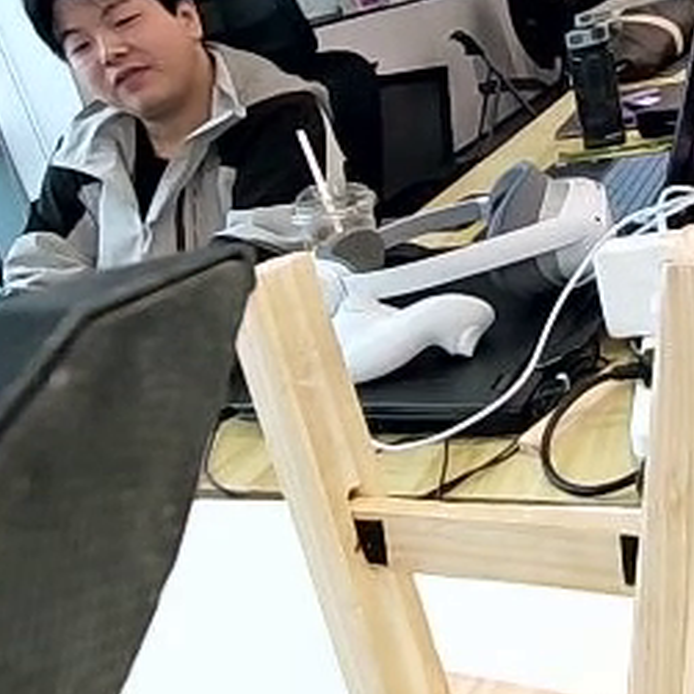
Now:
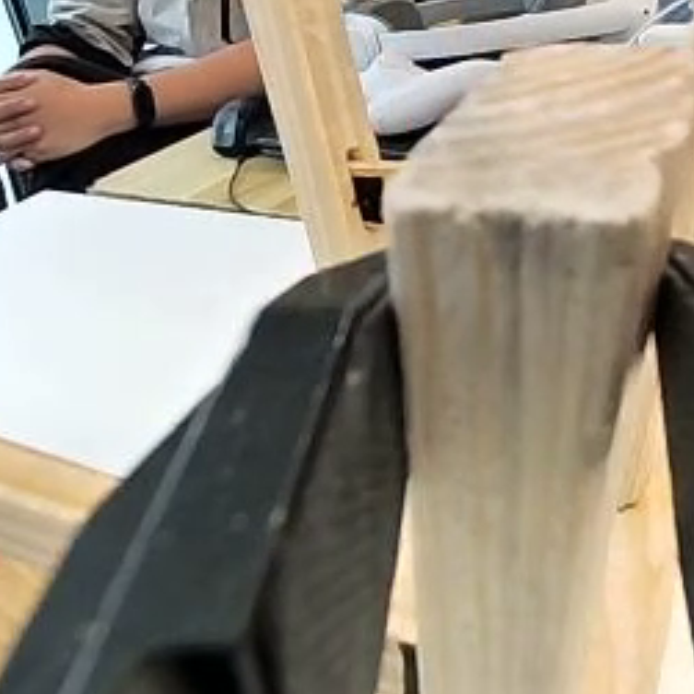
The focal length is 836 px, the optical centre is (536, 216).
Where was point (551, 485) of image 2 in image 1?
out of view
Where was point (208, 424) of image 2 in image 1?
on the gripper
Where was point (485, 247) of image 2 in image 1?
out of view
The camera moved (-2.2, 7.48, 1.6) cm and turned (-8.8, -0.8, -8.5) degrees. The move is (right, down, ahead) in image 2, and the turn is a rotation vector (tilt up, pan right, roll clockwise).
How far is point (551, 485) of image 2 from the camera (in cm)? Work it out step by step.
Match in image 1: out of view, so can't triangulate
Estimated depth ≈ 9.3 cm
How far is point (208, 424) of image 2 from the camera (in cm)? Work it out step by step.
Match in image 1: it moves with the camera, so can't triangulate
Estimated depth ≈ 6.5 cm
